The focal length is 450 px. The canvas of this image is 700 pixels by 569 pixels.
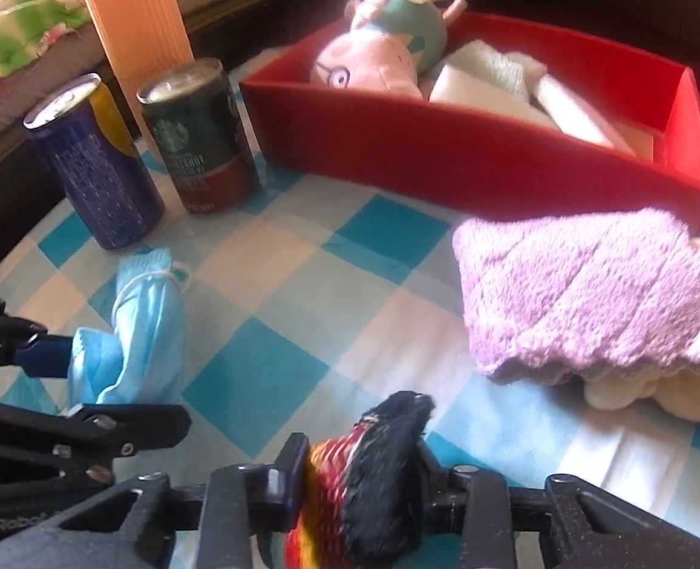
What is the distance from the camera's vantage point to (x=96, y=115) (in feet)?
0.705

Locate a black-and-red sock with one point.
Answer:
(374, 496)

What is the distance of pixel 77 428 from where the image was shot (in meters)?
0.102

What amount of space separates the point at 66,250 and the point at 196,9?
32.3 centimetres

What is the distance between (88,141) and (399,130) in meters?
0.176

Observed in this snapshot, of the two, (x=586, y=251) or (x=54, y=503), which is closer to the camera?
(x=54, y=503)

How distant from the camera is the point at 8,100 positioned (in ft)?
1.016

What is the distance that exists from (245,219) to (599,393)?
0.227 meters

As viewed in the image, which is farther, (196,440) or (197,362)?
(197,362)

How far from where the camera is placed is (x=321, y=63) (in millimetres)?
292

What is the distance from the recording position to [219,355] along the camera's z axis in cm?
22.1

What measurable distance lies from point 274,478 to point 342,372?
11.1 centimetres

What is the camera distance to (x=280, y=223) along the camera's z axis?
0.278 m

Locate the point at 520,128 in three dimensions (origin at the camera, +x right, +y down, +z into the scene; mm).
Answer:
(81, -77, 198)

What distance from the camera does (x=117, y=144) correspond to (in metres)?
0.237

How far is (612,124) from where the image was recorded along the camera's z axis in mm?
305

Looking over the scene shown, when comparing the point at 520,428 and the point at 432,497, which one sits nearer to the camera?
the point at 432,497

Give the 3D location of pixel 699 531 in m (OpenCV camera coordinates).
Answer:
(0.152, 0.099, 0.127)
